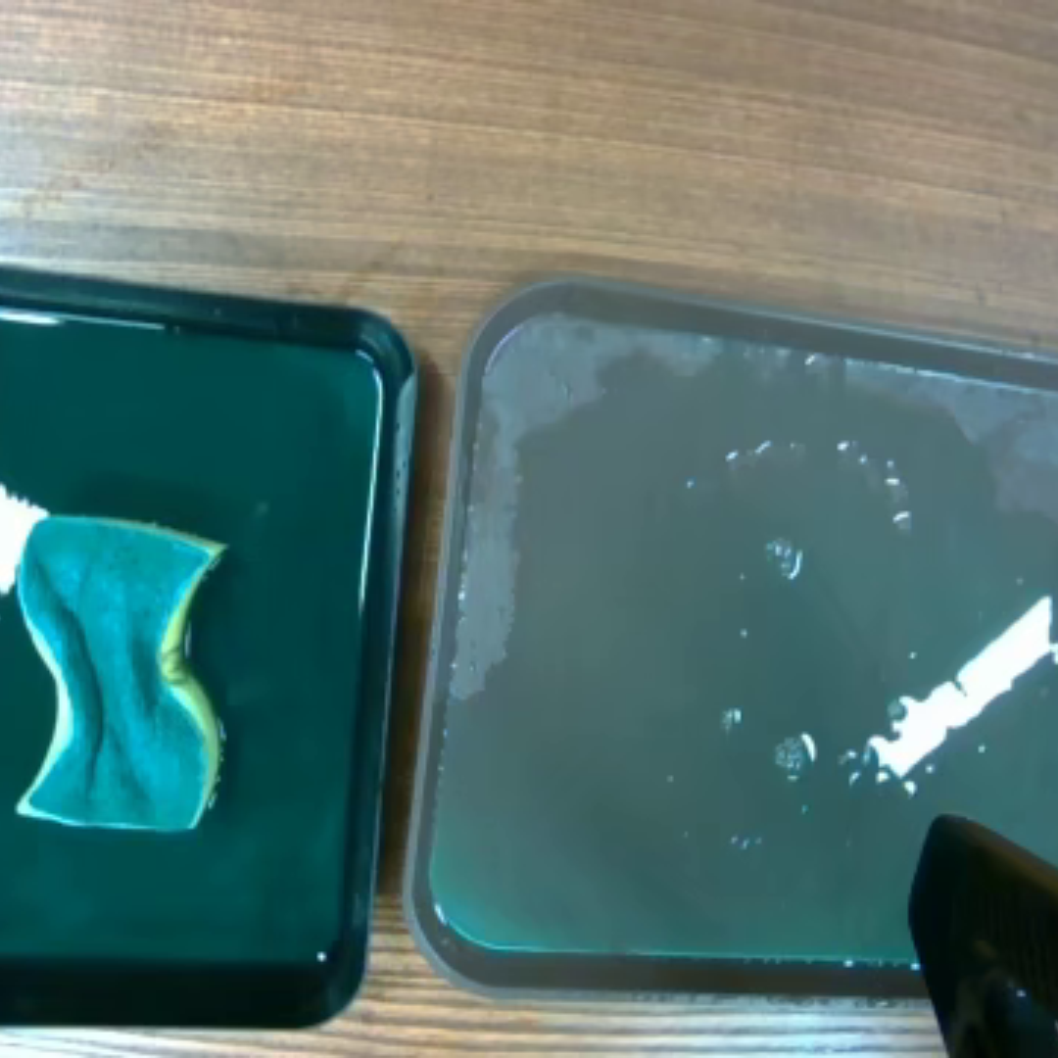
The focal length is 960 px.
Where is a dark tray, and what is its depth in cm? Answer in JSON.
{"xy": [198, 412], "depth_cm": 37.8}
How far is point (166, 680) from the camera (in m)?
0.351
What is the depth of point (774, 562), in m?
0.420
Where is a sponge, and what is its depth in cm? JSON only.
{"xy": [116, 574], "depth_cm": 34.6}
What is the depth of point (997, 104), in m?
0.440
